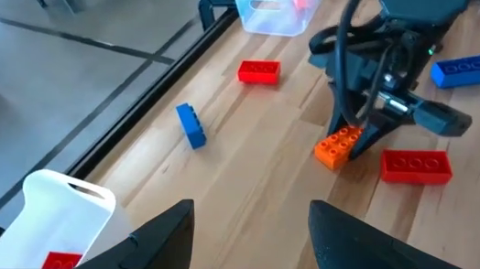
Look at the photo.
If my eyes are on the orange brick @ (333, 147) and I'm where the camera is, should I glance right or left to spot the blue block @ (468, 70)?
right

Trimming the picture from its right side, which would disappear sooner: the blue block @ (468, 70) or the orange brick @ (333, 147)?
the blue block

